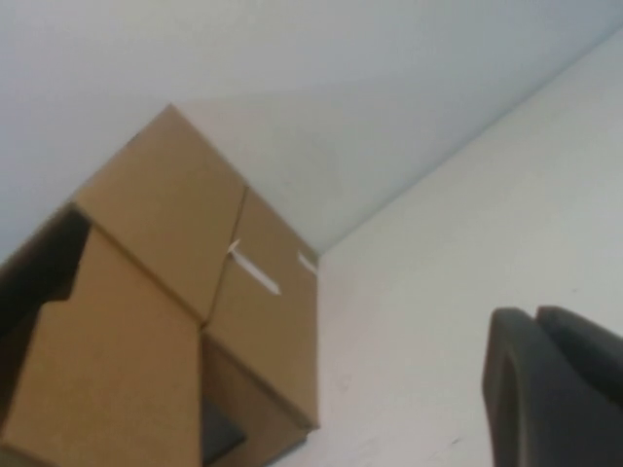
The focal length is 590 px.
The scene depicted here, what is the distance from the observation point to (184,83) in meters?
0.756

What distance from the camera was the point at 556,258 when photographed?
490mm

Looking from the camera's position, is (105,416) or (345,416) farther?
(345,416)

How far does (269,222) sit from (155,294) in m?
0.341

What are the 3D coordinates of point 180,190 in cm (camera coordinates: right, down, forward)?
(-12.9, -6.0, 62.1)

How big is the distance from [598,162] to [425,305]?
20.8 centimetres

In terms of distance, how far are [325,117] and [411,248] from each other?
221 mm

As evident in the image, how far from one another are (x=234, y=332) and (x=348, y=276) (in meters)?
0.252

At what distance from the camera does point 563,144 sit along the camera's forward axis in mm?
627

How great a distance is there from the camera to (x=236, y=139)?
792 millimetres

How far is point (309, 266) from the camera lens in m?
0.812

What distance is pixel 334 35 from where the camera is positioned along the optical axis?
0.738 m

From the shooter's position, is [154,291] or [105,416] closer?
[105,416]

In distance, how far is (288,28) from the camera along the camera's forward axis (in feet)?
2.403

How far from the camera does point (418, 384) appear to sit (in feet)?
1.613

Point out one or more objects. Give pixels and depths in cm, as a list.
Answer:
- box (165,292): 48.7 cm

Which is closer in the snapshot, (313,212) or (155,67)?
(155,67)

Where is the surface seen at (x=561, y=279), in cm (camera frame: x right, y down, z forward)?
(20.3, 2.6, 46.6)
